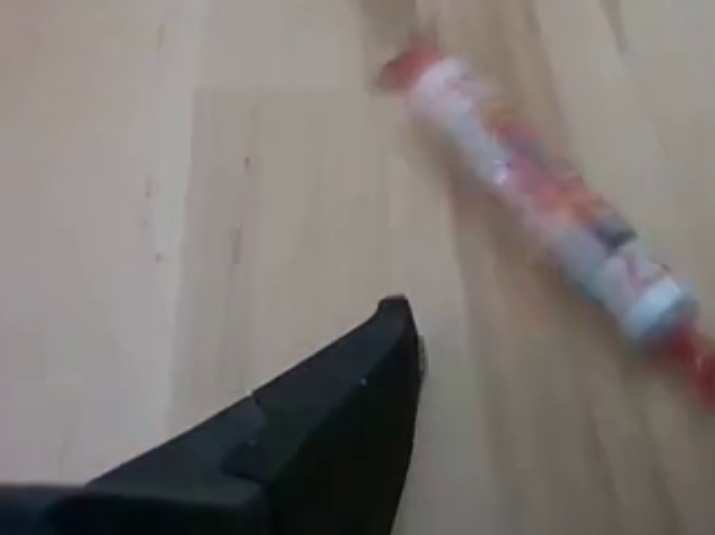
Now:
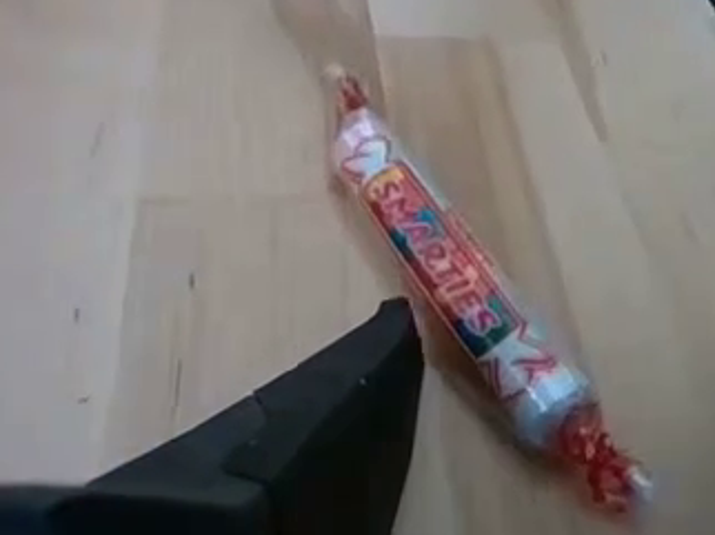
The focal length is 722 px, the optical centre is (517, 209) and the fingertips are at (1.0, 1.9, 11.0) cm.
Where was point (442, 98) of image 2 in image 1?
[472, 11]
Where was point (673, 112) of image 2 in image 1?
[701, 39]
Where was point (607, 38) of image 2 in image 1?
out of view
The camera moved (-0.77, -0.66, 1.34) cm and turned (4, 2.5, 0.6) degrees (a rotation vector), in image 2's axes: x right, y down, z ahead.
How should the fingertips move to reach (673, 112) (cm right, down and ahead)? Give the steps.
In image 1: (701, 39)
Lens distortion: small
Without the rotation = (701, 39) rotated by (-4, -2.5, -0.6) degrees = (664, 91)
Parallax in y = 91 - 112 = -21 px
Pixels from centre = 91 - 209 = -118 px
Depth = (focal length × move down - pixels from centre × move ahead) / parallax = (722 × (-0.66) - (-118) × 1.34) / (-21) = (-476.52 - (-158.12)) / (-21) = -318.4 / (-21) = 15.2 cm
Right of the camera = (x - centre x) × depth / focal length = (673 - 517) × 15.2 / 722 = 3.3 cm
Down from the camera = (y - centre y) × depth / focal length = (112 - 209) × 15.2 / 722 = -2.0 cm
Offset = (right, down, depth) - fingertips = (3.3, -2.0, 15.2) - (1.0, 1.9, 11.0) = (2.3, -3.9, 4.2) cm
Is that point where the fingertips would close? no
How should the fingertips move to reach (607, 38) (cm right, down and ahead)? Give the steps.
In image 1: out of view, so can't triangulate
Depth by eye ≈ 17.2 cm
Right of the camera = (x - centre x) × depth / focal length = (607 - 517) × 17.2 / 722 = 2.1 cm
Down from the camera = (y - centre y) × depth / focal length = (38 - 209) × 17.2 / 722 = -4.1 cm
Offset = (right, down, depth) - fingertips = (2.1, -4.1, 17.2) - (1.0, 1.9, 11.0) = (1.1, -6.0, 6.2) cm
Is that point where the fingertips would close? no
